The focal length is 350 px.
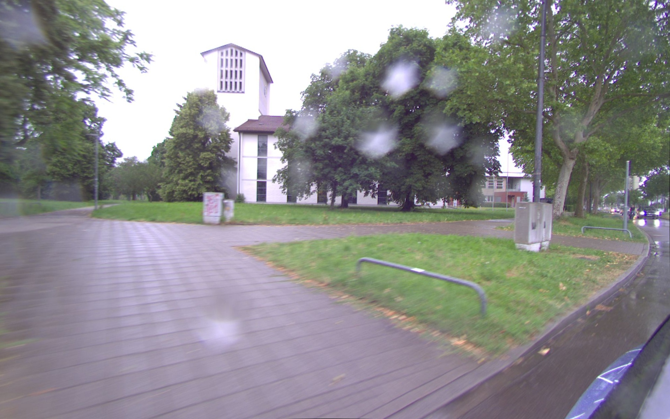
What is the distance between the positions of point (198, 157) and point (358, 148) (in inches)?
1235

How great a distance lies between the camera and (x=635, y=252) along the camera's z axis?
10646 millimetres

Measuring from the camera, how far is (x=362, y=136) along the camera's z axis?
67.1 ft

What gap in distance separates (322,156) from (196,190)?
1166 inches

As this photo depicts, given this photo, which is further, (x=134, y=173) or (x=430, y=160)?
(x=134, y=173)

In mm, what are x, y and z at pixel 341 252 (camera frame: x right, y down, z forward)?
(236, 936, 7197)

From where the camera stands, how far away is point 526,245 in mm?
9354

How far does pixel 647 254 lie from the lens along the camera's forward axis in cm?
1005

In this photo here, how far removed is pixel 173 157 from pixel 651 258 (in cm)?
4733

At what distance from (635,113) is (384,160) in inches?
756

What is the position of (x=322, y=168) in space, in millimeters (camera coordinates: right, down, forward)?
(-464, -2135, 20656)

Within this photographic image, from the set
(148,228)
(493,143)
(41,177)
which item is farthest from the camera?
(41,177)

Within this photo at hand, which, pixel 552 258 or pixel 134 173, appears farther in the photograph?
pixel 134 173

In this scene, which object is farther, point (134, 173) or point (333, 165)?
point (134, 173)

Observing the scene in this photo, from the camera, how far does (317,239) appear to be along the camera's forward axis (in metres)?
8.48

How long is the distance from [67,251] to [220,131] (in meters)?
45.1

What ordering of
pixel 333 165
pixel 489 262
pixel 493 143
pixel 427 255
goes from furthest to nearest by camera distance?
pixel 493 143 > pixel 333 165 > pixel 427 255 > pixel 489 262

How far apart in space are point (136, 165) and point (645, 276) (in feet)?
202

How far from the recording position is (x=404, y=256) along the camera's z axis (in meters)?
7.21

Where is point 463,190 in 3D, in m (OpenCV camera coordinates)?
(10.31, -1.09, 26.78)

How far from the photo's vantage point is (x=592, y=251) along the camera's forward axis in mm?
9742

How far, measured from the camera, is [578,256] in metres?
8.74

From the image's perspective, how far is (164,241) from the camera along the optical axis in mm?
7668
